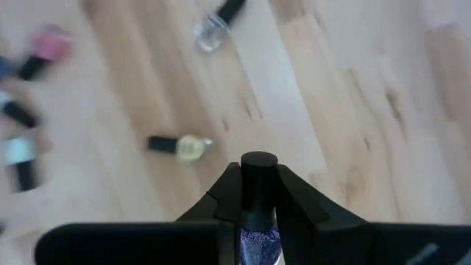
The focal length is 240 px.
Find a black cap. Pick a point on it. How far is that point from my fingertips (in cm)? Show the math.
Where the fingertips would meet: pixel (259, 174), depth ≈ 10.9 cm
Black cap: pixel (259, 163), depth ≈ 9.3 cm
Ahead = object depth − fingertip depth = 9.3 − 10.9 = -1.6 cm
Right of the fingertips ≈ -0.2 cm
Down from the fingertips ≈ -0.7 cm
Distance = √(ahead² + right² + down²) = √((-1.6)² + (-0.2)² + (-0.7)²) = 1.8 cm
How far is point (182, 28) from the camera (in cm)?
24.2
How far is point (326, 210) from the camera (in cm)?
6.5
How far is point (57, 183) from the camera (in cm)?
25.8
